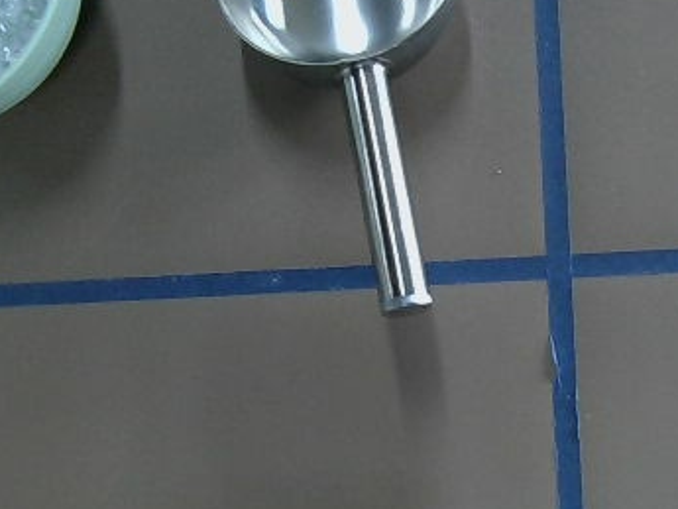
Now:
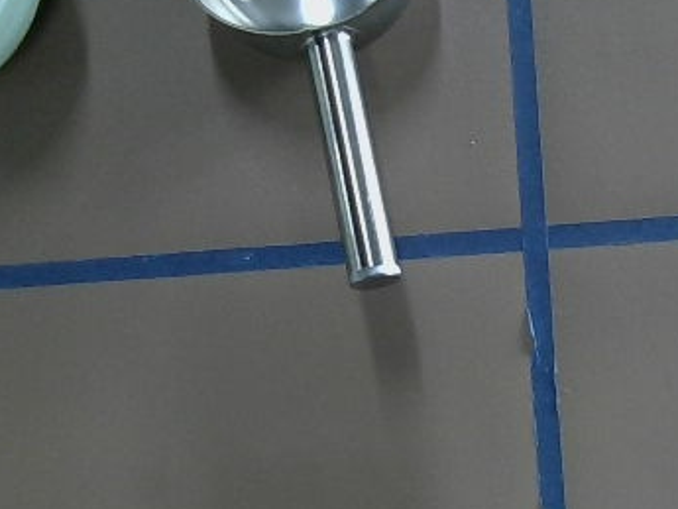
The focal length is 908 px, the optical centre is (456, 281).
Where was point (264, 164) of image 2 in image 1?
[293, 187]
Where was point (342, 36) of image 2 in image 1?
[377, 68]
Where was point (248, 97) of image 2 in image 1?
[279, 121]
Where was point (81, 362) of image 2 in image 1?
[110, 380]
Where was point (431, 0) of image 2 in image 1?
[462, 31]
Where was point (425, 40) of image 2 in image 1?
[454, 69]
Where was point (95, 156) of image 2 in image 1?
[127, 176]
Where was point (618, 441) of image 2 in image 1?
[637, 468]
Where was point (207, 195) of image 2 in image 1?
[237, 217]
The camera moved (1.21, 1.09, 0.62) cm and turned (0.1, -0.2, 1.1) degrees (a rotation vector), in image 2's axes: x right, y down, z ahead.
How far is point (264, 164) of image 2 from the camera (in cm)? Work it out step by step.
In image 1: (293, 187)
Lens distortion: small
With the camera's turn undone = (293, 187) rotated by (-0.1, 0.2, -1.1) degrees = (295, 192)
Disparity in x = 295 − 264 = 31 px
Pixels from centre = 295 − 456 = -161 px
Depth = (focal length × move right − pixels from centre × move ahead) / disparity = (908 × 1.21 − (-161) × 0.62) / 31 = (1098.68 − (-99.82)) / 31 = 1198.5 / 31 = 38.7 cm
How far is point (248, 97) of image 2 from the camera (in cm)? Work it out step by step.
In image 1: (279, 121)
Lens distortion: small
With the camera's turn undone = (279, 121) rotated by (-0.1, 0.2, -1.1) degrees = (279, 126)
Disparity in x = 279 − 248 = 31 px
Pixels from centre = 279 − 456 = -177 px
Depth = (focal length × move right − pixels from centre × move ahead) / disparity = (908 × 1.21 − (-177) × 0.62) / 31 = (1098.68 − (-109.74)) / 31 = 1208.42 / 31 = 39.0 cm
